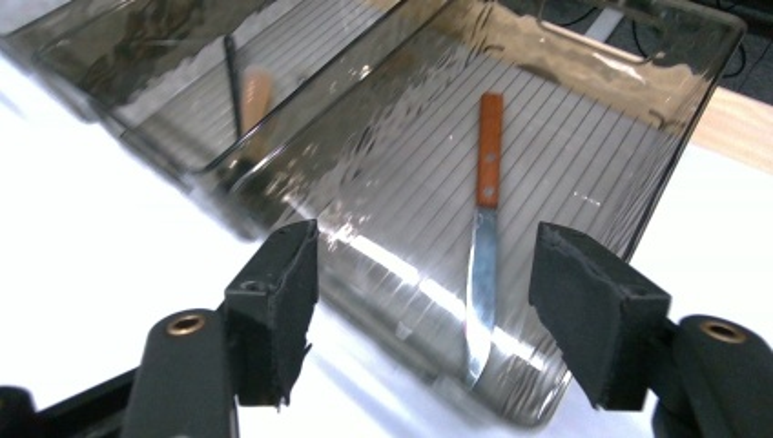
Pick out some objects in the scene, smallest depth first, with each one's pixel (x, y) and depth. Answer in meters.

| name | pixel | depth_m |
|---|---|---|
| knife with wooden handle | [480, 314] | 0.221 |
| clear gray plastic tray | [369, 132] | 0.256 |
| light wooden handle utensil | [256, 97] | 0.295 |

